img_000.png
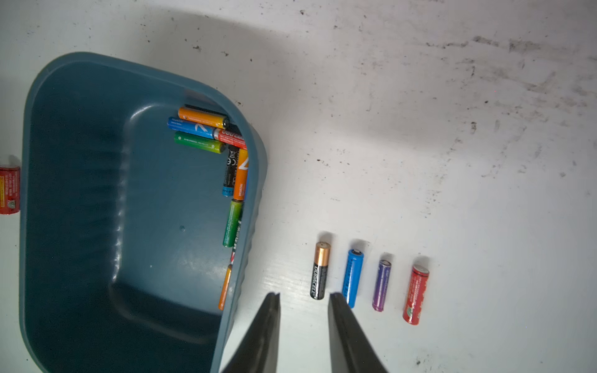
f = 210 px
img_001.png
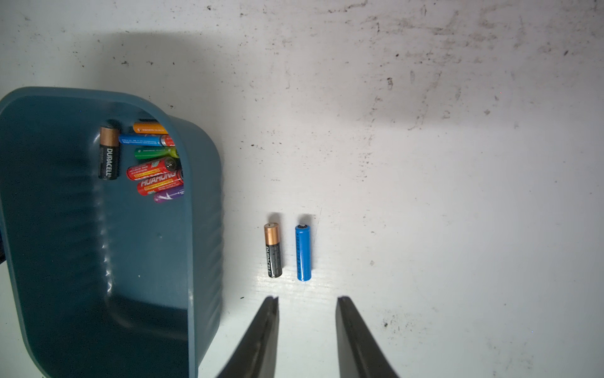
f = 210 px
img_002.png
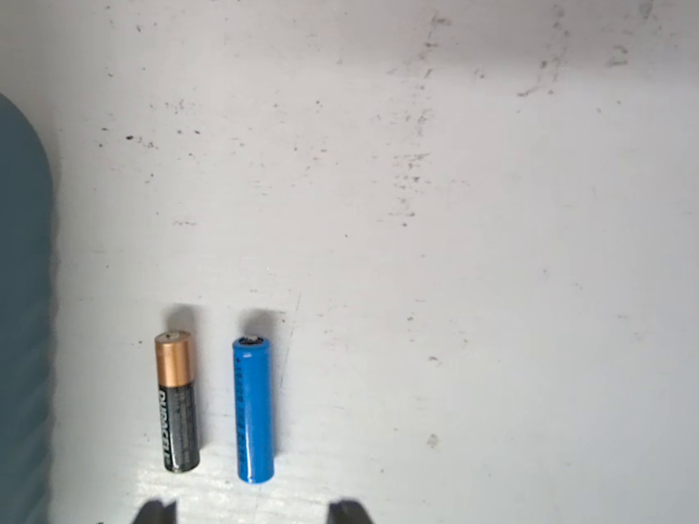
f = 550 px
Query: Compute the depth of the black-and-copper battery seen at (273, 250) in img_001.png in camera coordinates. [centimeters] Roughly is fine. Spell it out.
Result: twenty centimetres
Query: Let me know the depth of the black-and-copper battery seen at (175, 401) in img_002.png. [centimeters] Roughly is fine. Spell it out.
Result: twenty centimetres
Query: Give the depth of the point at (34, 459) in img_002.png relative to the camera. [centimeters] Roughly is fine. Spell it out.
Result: nineteen centimetres
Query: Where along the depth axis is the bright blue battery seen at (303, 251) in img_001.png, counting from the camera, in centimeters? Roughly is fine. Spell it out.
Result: nineteen centimetres
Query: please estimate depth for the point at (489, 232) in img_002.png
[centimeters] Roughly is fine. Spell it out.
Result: twenty centimetres
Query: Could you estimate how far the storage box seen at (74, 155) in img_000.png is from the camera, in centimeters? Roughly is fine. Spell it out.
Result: sixteen centimetres
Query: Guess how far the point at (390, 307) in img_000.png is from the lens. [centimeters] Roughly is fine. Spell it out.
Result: twenty centimetres
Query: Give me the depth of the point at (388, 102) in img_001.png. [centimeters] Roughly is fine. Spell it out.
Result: eighteen centimetres
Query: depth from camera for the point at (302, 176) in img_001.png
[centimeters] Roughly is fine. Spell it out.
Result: nineteen centimetres
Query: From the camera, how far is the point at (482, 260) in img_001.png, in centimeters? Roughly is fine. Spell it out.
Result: nineteen centimetres
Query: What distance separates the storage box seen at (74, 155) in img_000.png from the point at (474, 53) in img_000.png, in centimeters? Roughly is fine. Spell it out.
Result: thirty-one centimetres
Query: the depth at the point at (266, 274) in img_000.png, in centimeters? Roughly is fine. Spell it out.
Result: twenty-one centimetres
